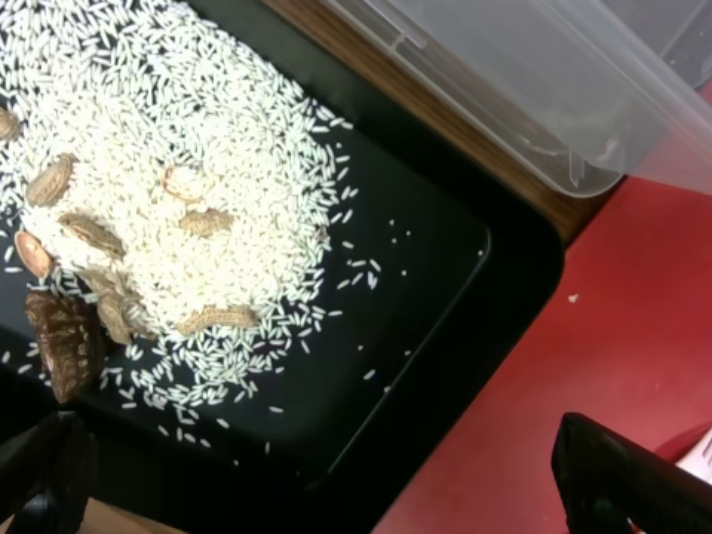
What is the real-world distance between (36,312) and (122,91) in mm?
92

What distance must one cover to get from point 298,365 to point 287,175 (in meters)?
0.088

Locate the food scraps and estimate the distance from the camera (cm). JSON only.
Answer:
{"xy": [159, 223], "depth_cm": 18.7}

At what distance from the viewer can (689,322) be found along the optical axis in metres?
0.266

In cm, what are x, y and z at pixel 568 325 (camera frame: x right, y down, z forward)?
(10.7, 3.0, 25.0)

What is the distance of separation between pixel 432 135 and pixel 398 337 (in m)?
0.103

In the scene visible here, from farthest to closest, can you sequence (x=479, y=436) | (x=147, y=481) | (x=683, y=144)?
(x=479, y=436), (x=147, y=481), (x=683, y=144)

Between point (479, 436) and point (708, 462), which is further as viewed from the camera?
point (708, 462)

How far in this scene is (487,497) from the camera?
0.273m

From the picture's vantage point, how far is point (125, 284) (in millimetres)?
189

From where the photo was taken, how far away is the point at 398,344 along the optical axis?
0.233 m

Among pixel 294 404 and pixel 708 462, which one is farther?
pixel 708 462

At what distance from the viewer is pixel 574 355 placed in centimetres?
25.6

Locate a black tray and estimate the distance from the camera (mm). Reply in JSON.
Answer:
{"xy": [444, 297], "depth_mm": 231}

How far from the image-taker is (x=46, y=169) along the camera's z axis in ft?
0.571

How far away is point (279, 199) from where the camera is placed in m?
0.198

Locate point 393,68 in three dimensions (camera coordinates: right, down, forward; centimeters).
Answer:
(1.5, -8.1, 19.8)

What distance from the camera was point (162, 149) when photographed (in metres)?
0.183

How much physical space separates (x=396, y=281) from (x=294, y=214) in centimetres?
5.7
